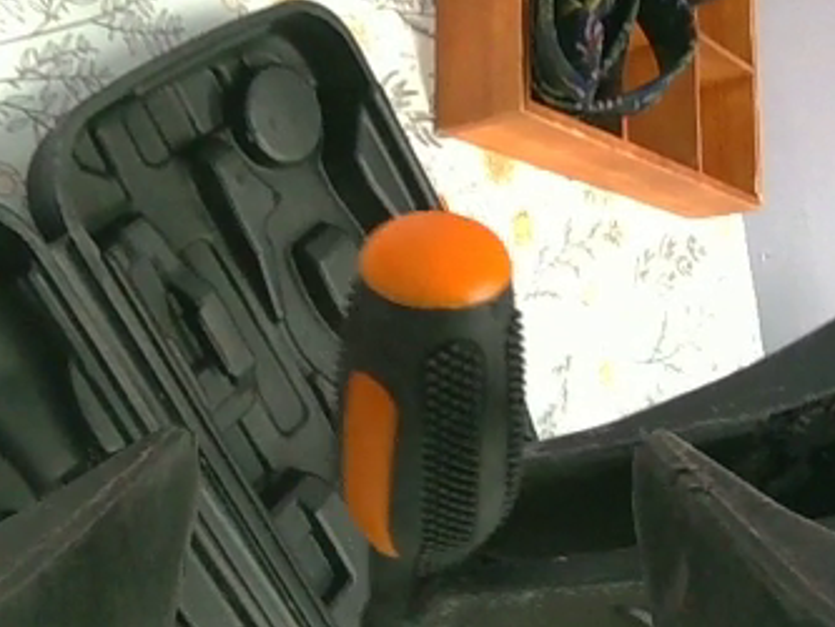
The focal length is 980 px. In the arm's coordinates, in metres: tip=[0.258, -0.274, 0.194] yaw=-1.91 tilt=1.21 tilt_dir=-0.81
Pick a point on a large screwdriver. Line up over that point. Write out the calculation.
Large screwdriver: at (432, 354)
Going straight down, the gripper lands at: (410, 445)
Offset right in the image ≈ -0.007 m, ignoring height (the point only appears right of the landing spot because of the viewpoint)
Offset up in the image ≈ 0.012 m
Image right, in the arm's axes = (cos(yaw), sin(yaw)) = (cos(-1.91), sin(-1.91)) = (-0.333, -0.943)
Image up, in the arm's axes = (-sin(yaw), cos(yaw)) = (0.943, -0.333)
Move = offset right × image right + offset up × image up = -0.007 × (-0.333, -0.943) + 0.012 × (0.943, -0.333) = (0.014, 0.003) m
Goal = tip + move = (0.258, -0.274) + (0.014, 0.003) = (0.272, -0.271) m
Length of the move = √(0.014² + 0.003²) = 0.014 m
Lined up before moving (within 0.02 m)? 0.014 < 0.02, so yes
